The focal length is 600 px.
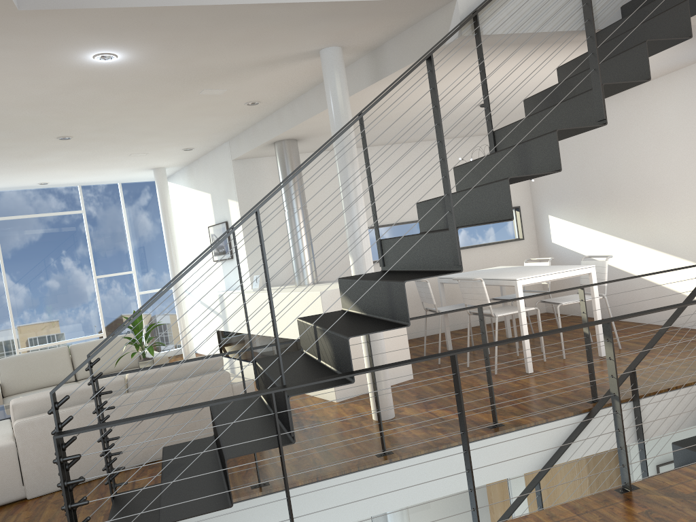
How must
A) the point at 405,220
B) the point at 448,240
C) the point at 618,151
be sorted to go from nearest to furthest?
the point at 448,240 → the point at 618,151 → the point at 405,220

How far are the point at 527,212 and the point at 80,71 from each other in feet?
17.3

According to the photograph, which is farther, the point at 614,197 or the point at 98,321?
the point at 98,321

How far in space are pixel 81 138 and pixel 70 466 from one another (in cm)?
402

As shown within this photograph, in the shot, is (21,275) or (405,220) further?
(21,275)

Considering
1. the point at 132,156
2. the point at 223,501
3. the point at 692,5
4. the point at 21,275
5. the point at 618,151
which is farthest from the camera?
the point at 21,275

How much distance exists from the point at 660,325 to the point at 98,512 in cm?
492

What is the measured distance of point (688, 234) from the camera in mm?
5155

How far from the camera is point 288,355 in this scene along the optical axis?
2971 mm

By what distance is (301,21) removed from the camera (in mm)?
3293

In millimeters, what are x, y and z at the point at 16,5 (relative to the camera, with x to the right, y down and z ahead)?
(-1463, -1199, 2660)

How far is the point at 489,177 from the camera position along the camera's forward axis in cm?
295

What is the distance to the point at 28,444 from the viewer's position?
11.1 ft

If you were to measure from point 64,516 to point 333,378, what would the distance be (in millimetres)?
1907

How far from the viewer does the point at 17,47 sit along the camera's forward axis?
3.08 meters

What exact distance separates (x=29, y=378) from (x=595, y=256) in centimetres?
530

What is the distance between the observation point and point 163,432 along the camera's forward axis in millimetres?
3781

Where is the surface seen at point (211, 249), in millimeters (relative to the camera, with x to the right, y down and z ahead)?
(-461, -94, 2036)

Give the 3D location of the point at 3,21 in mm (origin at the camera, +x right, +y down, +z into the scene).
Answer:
(-1583, -1174, 2771)

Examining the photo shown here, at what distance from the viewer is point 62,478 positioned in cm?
186

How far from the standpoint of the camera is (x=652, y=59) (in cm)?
449

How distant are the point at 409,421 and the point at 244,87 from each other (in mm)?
2631

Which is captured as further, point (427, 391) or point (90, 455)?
point (427, 391)
